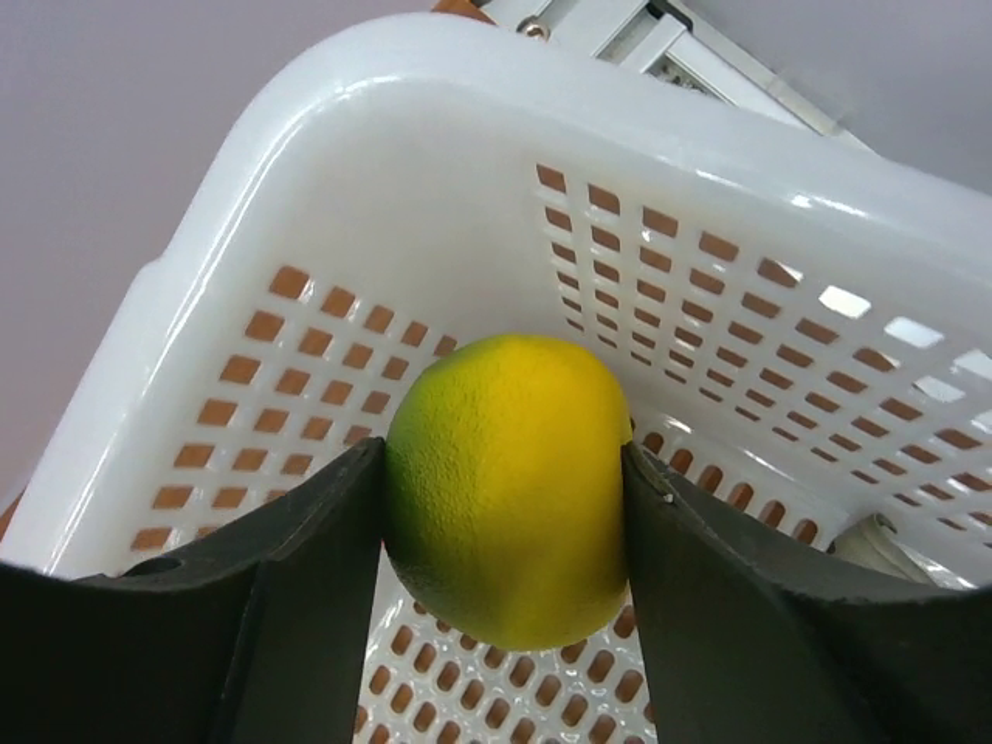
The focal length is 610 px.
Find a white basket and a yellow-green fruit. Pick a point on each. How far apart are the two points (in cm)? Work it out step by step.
White basket: at (439, 185), depth ≈ 12.2 cm
Yellow-green fruit: at (507, 434), depth ≈ 11.6 cm
Difference in the image plane ≈ 5.1 cm
Depth difference = 12.2 − 11.6 = 0.6 cm
Total distance = √(difference in the image plane² + depth difference²) = √(5.1² + 0.6²) = 5.1 cm
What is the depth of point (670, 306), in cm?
12.7
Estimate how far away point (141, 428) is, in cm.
11.3
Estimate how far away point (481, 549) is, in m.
0.114
